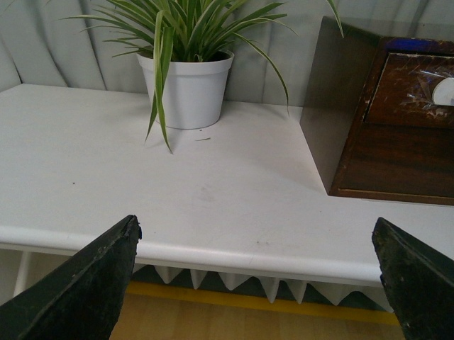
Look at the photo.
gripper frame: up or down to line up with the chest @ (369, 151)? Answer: down
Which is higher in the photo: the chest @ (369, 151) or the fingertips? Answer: the chest @ (369, 151)
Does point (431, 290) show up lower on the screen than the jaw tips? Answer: yes
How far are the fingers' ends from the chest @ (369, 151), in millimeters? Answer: 315 millimeters
